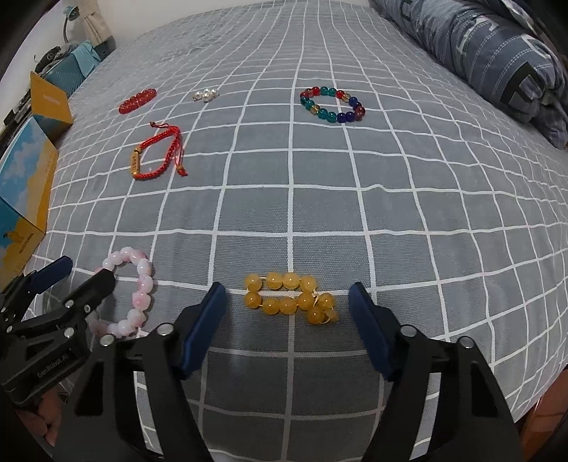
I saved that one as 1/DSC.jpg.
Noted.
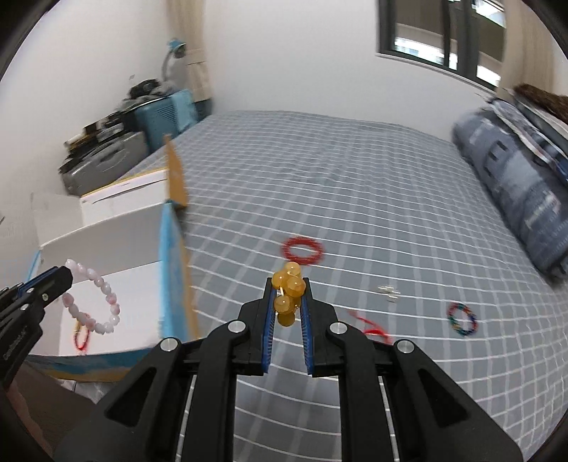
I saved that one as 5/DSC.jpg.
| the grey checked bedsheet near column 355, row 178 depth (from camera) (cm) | 64 |
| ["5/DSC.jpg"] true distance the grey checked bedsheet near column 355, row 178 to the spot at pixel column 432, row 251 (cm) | 34 |
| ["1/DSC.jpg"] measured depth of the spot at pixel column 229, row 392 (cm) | 9 |
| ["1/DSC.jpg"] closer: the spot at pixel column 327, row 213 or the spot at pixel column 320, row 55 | spot at pixel column 327, row 213 |
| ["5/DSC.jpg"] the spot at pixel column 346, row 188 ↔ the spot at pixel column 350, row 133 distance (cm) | 46 |
